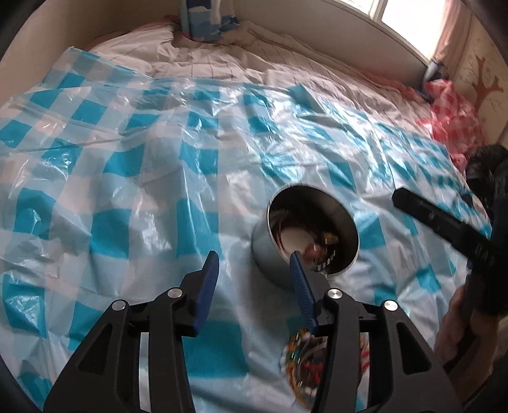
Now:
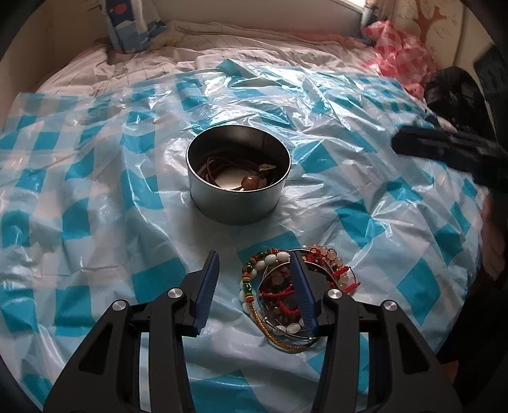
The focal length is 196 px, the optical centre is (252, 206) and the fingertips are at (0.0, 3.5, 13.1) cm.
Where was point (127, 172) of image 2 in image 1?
[187, 202]
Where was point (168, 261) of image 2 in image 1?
[224, 322]
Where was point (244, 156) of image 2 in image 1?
[311, 219]
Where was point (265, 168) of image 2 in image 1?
[330, 240]
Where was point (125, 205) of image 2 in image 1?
[179, 241]
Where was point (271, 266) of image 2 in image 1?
[315, 342]
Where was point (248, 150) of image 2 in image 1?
[315, 210]
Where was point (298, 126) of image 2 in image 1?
[359, 189]
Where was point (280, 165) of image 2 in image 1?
[345, 243]
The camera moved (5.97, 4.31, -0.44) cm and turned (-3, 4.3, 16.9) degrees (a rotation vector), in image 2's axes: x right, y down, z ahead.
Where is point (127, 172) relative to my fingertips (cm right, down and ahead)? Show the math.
Same point in image 1: (187, 202)
Lens distortion: too large to triangulate
Estimated depth: about 17.7 cm
Right of the camera: about -13.4 cm
Down from the camera: about -3.7 cm
Offset = (right, down, depth) - fingertips = (-13.4, -3.7, 17.7) - (0.0, 3.5, 13.1) = (-13.4, -7.2, 4.6) cm
If I closed now, would that point be between the fingertips? no
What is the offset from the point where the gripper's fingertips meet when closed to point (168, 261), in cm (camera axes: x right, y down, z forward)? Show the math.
Same point in image 1: (224, 322)
Lens distortion: too large to triangulate
Estimated depth: about 13.8 cm
Right of the camera: about -6.5 cm
Down from the camera: about 4.2 cm
Offset = (right, down, depth) - fingertips = (-6.5, 4.2, 13.8) - (0.0, 3.5, 13.1) = (-6.5, 0.7, 0.7) cm
If I closed now, would that point be between the fingertips? no
